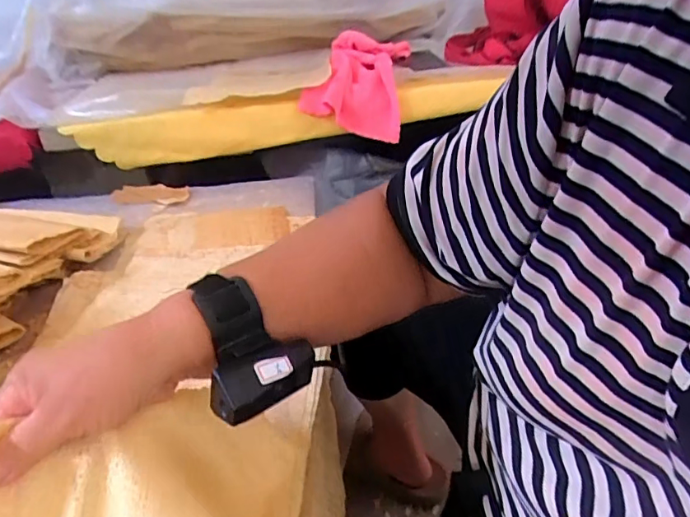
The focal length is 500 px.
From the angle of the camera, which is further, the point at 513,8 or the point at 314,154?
the point at 314,154

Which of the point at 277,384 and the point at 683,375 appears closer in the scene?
the point at 683,375

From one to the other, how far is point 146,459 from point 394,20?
3.070 ft

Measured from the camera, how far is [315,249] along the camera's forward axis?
365 mm

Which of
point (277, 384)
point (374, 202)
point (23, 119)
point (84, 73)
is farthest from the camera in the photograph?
point (84, 73)

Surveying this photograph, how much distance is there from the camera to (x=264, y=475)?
1.202 ft

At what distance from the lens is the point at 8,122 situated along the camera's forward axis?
820 millimetres

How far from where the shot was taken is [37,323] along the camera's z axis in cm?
58.4

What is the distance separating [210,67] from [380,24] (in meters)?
0.392

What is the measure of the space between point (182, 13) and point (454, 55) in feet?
1.801

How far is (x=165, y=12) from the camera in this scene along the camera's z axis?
1010 millimetres

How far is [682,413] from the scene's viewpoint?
213 mm

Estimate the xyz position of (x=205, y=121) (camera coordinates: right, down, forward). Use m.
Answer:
(-0.230, -0.226, 0.824)

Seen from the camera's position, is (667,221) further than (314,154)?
No

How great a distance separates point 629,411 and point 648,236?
0.289ft

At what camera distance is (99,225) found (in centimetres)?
74.8

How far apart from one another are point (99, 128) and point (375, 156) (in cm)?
70.5

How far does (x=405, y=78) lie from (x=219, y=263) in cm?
43.1

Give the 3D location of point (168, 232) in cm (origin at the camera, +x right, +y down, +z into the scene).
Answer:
(-25.8, -3.8, 73.0)

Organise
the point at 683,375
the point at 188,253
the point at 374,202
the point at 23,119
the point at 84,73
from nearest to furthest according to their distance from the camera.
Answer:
the point at 683,375 → the point at 374,202 → the point at 188,253 → the point at 23,119 → the point at 84,73

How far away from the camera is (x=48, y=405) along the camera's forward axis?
28.3cm

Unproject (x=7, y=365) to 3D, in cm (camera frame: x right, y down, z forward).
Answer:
(-36.5, 11.5, 54.0)

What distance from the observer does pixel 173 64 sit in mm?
1109
